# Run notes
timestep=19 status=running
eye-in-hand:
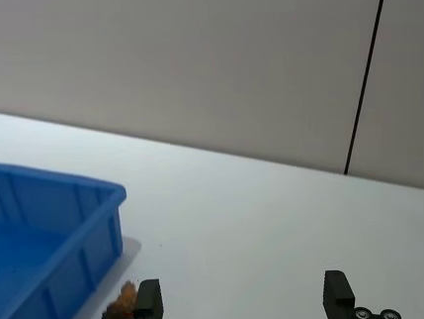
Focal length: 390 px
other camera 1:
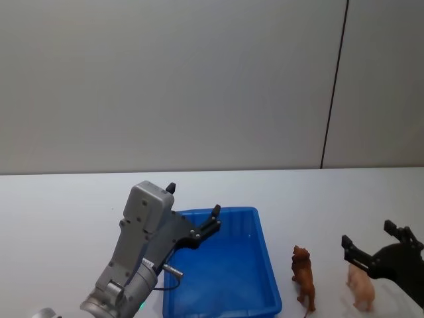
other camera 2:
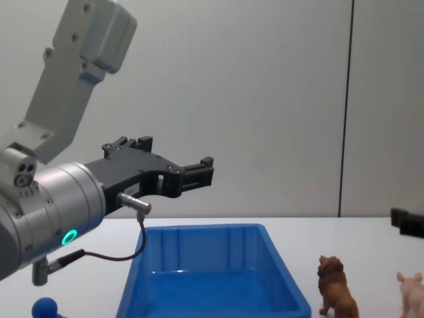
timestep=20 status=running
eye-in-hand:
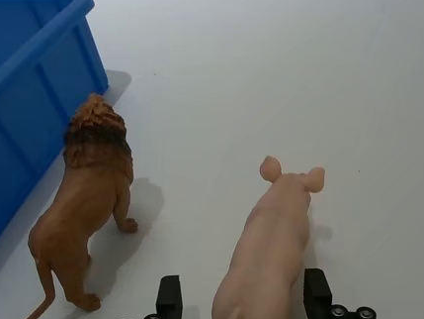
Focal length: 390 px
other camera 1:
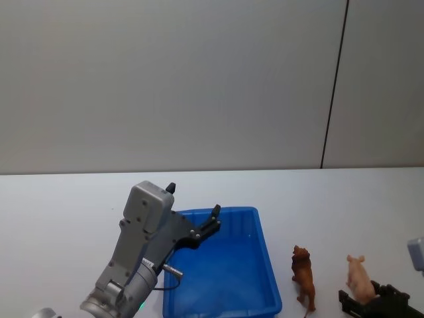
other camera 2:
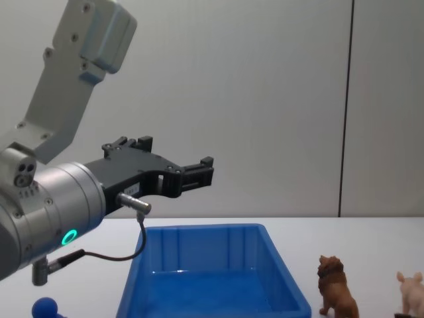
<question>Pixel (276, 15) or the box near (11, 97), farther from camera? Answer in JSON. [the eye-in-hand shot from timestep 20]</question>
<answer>{"answer": "pixel (276, 15)"}</answer>
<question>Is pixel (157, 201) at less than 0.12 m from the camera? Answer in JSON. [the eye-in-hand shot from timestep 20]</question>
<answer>{"answer": false}</answer>
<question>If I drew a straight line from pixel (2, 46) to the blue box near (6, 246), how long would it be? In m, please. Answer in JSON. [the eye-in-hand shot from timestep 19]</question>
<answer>{"answer_m": 0.385}</answer>
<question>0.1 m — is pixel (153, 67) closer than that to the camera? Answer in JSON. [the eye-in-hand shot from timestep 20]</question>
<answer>{"answer": false}</answer>
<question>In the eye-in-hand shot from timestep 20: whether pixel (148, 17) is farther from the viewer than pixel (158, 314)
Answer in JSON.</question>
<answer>{"answer": true}</answer>
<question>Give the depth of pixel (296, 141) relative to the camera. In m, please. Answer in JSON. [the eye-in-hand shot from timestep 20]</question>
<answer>{"answer_m": 0.262}</answer>
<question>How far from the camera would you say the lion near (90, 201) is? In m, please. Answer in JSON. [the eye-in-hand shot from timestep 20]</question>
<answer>{"answer_m": 0.183}</answer>
